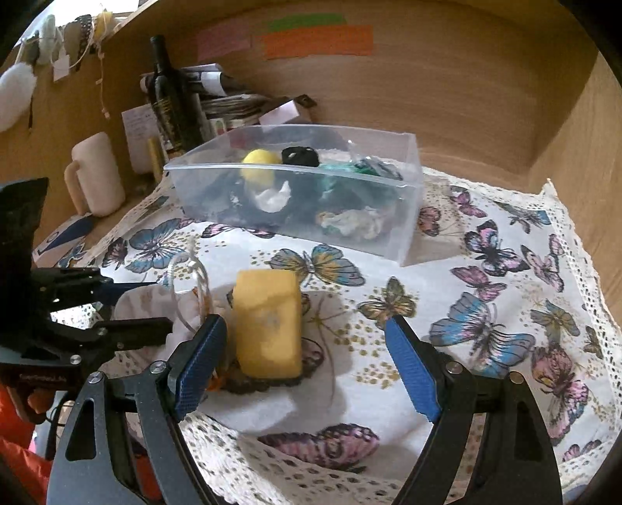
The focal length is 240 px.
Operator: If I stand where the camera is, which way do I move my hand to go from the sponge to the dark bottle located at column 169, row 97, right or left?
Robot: left
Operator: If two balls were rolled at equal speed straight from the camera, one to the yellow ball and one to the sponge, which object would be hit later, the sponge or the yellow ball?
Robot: the yellow ball
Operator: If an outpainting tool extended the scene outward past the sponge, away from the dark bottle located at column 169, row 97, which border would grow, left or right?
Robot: right
